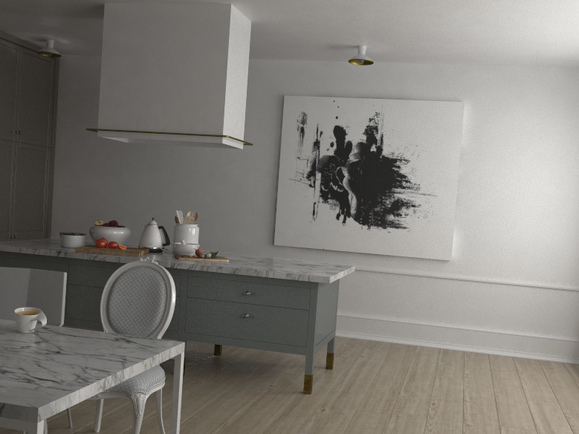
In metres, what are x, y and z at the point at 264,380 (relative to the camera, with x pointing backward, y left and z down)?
(-4.15, 0.15, 1.03)

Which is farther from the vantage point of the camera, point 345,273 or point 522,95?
point 522,95

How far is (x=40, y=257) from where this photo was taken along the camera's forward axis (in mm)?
4358

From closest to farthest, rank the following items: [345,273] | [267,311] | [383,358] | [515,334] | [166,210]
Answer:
[267,311] → [345,273] → [383,358] → [515,334] → [166,210]

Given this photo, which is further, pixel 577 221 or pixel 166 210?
pixel 166 210

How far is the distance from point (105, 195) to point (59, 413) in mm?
3289

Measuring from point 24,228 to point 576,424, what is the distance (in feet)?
16.0

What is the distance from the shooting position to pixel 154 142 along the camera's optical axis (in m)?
4.87

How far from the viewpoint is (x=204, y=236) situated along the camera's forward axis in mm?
6057

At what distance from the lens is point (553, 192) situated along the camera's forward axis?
5267 millimetres

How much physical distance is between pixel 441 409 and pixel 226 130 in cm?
221

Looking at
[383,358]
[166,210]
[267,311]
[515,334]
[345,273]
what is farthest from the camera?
[166,210]

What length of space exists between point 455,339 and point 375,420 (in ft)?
7.13

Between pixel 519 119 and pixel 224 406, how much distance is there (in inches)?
133

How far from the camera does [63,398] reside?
1742 mm

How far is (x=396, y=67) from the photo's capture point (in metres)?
5.60

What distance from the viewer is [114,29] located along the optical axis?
4514mm

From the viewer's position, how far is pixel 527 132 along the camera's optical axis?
5.32 m

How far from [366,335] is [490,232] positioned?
53.5 inches

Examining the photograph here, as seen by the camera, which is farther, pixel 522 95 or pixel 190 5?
pixel 522 95

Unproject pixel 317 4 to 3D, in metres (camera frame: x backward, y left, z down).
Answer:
(-4.16, -0.18, -1.32)

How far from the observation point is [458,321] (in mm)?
5466

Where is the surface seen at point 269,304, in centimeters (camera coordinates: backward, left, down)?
(-395, 12, 53)
